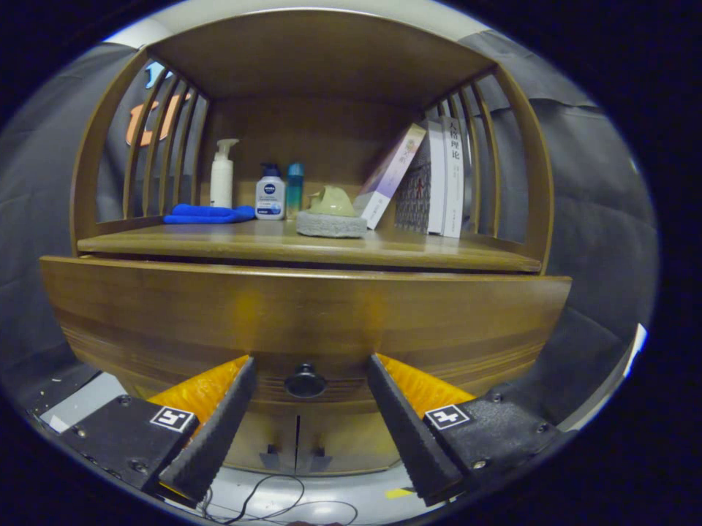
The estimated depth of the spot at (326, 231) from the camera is 21.0 cm.
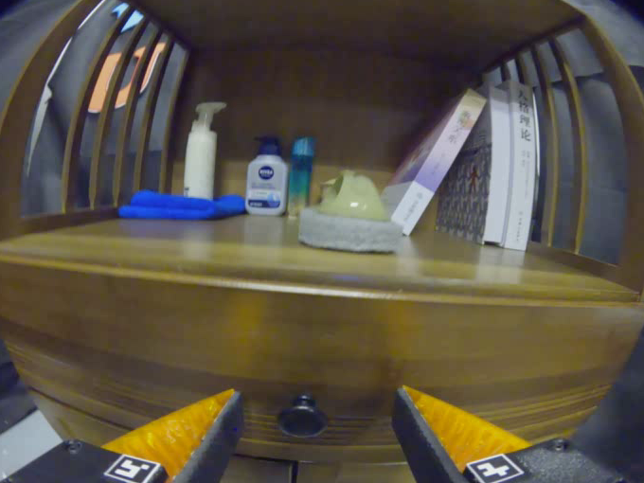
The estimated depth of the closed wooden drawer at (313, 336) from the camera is 12.8 cm.
